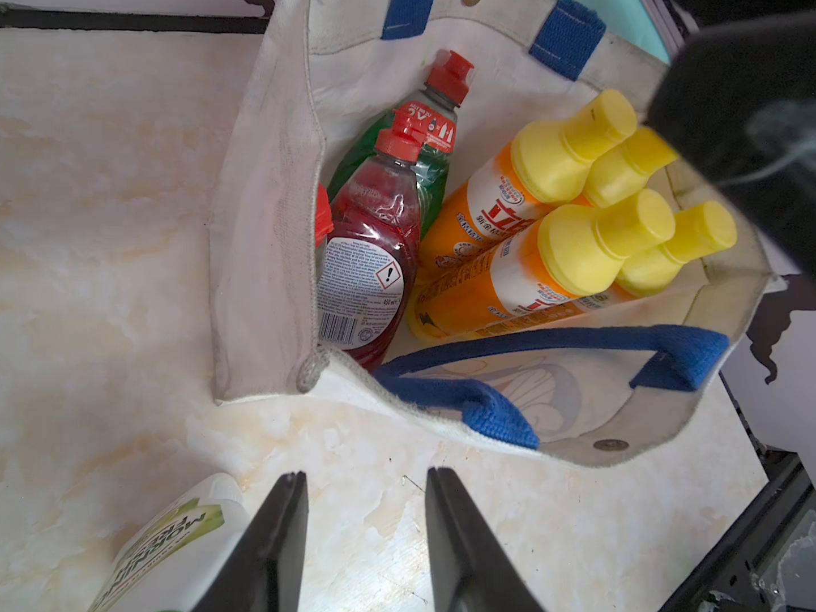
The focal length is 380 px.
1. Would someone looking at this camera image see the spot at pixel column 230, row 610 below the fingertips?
yes
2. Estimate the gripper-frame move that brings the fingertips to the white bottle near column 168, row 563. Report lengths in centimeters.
left: 8.6 cm / down: 9.4 cm / forward: 3.5 cm
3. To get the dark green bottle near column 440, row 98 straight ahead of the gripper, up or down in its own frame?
up
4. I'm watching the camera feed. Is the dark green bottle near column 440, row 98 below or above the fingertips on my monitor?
above
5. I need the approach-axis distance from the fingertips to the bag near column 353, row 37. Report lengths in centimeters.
15.1 cm
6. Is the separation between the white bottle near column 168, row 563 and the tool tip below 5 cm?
no
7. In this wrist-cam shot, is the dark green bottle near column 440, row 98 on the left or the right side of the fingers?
right
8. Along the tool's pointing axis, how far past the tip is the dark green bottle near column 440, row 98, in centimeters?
23.3 cm
